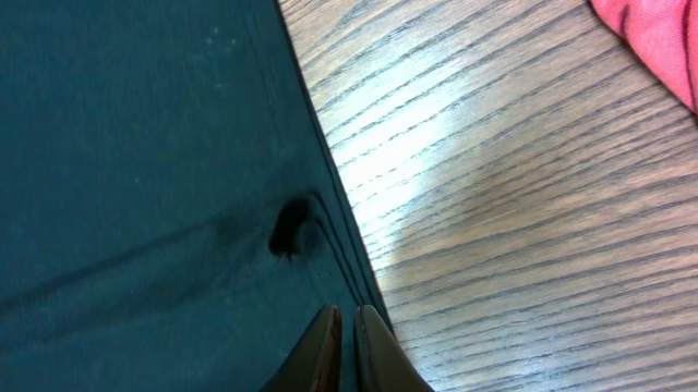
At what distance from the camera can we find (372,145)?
0.555ft

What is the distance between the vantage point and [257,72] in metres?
0.180

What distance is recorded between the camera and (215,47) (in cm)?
18.4

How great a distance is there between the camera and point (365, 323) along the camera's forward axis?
3.10 inches

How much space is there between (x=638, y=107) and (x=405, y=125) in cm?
9.3

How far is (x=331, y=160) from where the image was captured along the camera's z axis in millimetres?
175

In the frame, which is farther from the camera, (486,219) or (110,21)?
(110,21)

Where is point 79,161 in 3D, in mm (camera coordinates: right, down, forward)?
(-163, -20, 214)

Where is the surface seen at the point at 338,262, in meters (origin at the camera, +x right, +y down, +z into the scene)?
(-0.004, 0.035, 0.179)

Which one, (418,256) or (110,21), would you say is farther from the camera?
(110,21)

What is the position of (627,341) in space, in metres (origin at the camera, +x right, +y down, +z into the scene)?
(0.121, 0.063, 0.150)

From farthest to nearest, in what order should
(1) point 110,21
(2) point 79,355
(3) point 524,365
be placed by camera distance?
(2) point 79,355, (1) point 110,21, (3) point 524,365

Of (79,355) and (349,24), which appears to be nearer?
(349,24)

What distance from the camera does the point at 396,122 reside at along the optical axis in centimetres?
16.5

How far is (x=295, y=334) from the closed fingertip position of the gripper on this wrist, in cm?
10.6

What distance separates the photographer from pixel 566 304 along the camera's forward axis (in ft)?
0.507

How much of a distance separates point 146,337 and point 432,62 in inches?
8.87

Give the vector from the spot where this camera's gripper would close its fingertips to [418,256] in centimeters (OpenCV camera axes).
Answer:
(3.5, -0.5, 7.4)

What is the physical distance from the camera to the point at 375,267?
17.5 cm

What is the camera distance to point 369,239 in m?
0.174

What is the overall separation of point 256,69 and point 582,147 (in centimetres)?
15.5

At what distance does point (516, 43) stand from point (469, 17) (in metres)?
0.023

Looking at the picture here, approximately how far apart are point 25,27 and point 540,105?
0.294 metres

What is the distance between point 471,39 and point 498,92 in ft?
0.084

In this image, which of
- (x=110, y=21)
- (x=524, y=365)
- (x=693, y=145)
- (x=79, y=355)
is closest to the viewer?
(x=693, y=145)

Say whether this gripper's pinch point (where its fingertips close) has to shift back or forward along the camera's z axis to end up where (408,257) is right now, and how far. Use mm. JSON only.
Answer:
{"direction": "forward", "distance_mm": 76}

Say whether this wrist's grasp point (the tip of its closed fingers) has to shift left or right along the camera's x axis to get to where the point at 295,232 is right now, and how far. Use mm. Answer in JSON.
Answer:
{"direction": "left", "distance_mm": 26}
